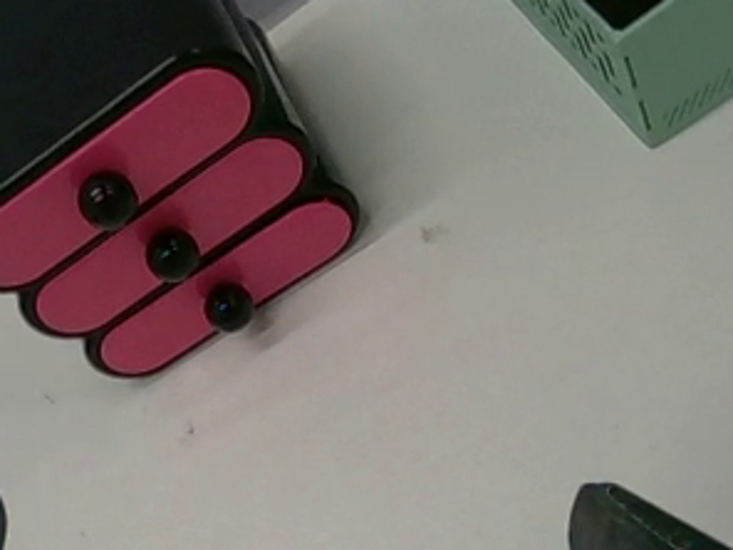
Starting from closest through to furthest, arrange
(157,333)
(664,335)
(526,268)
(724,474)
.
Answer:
(724,474), (664,335), (526,268), (157,333)

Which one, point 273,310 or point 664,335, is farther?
point 273,310

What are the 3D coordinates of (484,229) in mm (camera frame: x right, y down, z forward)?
(68, -25, 580)

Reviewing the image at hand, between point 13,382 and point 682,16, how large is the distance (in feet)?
1.64

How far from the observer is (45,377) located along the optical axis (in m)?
0.68

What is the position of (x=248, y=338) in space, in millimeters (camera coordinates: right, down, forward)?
(-75, 41, 616)

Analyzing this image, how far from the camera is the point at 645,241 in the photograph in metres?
0.53

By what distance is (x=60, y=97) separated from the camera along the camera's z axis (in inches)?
19.83

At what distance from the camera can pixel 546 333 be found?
0.53m

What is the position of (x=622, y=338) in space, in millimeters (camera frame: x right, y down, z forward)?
(132, 34, 506)

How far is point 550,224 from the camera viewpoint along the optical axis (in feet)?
1.84

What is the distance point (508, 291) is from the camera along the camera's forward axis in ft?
1.80

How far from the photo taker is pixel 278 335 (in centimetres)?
60.7

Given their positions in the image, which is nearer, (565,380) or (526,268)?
(565,380)

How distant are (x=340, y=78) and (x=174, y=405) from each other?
0.848 ft

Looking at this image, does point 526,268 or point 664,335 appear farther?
point 526,268

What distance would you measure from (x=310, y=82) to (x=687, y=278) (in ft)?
1.05

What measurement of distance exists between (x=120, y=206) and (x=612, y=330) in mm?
261

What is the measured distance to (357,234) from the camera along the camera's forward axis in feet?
2.03

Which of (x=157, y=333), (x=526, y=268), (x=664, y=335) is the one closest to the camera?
(x=664, y=335)

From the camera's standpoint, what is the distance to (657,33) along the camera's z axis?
49.8 cm

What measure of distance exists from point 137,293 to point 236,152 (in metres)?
0.11

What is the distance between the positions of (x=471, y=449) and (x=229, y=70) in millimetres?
230
